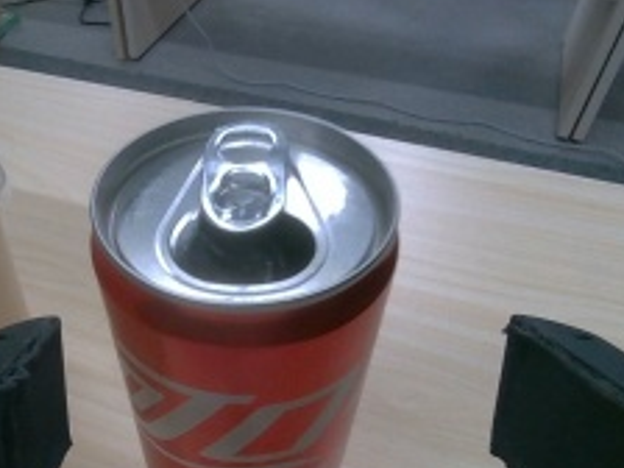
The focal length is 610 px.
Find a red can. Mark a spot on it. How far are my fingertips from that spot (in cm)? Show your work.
Where the fingertips would meet: pixel (272, 341), depth ≈ 11.2 cm
Red can: pixel (249, 349), depth ≈ 9.8 cm
Ahead = object depth - fingertip depth = 9.8 - 11.2 = -1.4 cm
Right of the fingertips ≈ -0.5 cm
Down from the fingertips ≈ 0.0 cm
Distance = √(ahead² + right² + down²) = √((-1.4)² + (-0.5)² + 0.0²) = 1.5 cm
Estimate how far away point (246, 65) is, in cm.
171.4
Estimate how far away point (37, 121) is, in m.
0.39
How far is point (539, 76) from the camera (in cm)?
166.1
